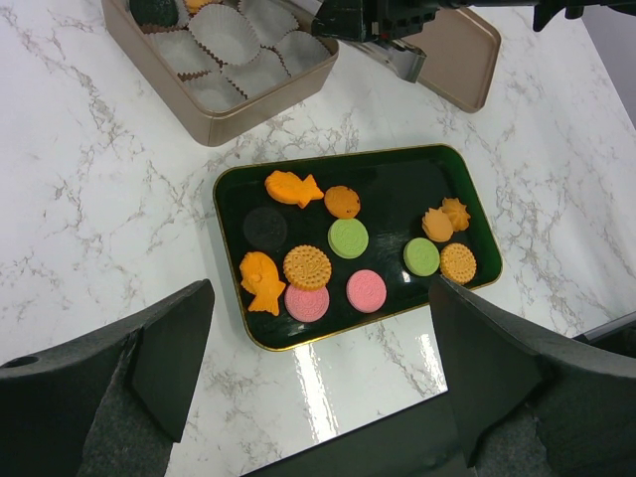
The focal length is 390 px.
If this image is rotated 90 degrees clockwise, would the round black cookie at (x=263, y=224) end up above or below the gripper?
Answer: above
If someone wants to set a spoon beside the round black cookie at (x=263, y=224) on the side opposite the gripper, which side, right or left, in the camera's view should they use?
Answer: left
